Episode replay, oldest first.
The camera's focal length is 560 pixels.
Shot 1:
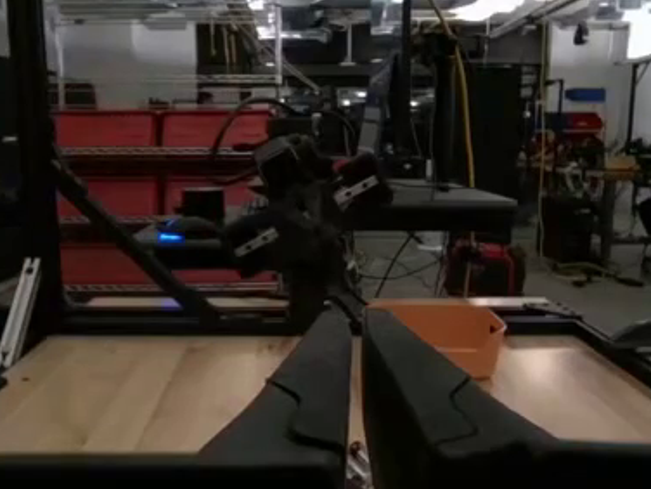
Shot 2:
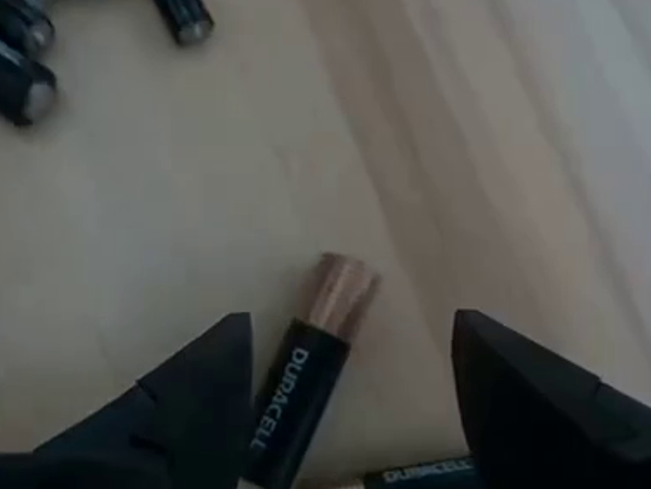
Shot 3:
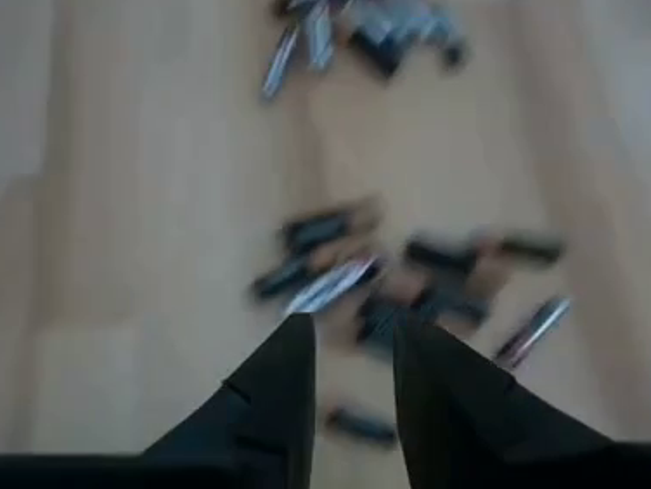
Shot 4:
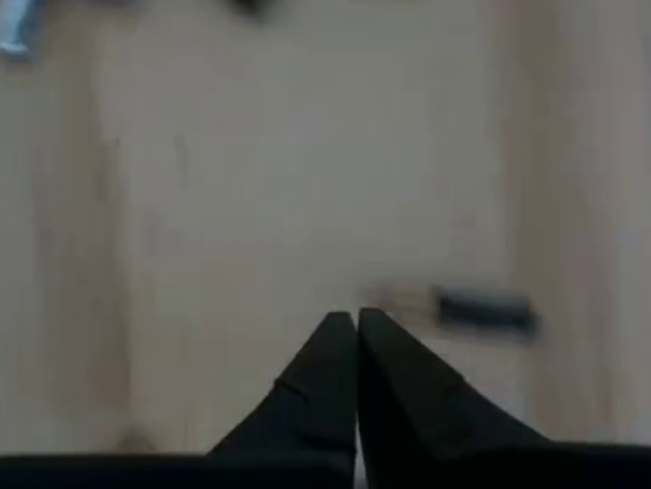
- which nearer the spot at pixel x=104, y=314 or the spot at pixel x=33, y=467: the spot at pixel x=33, y=467
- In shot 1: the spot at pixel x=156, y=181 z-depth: 2.36 m
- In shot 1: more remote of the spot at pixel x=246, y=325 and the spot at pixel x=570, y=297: the spot at pixel x=570, y=297
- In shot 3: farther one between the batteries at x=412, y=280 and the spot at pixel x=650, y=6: the spot at pixel x=650, y=6
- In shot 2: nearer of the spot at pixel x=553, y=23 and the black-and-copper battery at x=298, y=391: the black-and-copper battery at x=298, y=391
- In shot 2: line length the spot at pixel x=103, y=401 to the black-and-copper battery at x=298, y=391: 0.04 m
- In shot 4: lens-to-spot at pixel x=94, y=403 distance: 0.15 m
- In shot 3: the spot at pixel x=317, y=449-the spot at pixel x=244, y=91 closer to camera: the spot at pixel x=317, y=449
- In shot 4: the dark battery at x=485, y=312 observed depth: 0.17 m
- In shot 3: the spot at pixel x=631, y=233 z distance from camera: 0.30 m
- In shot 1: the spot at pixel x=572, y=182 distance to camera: 4.85 m
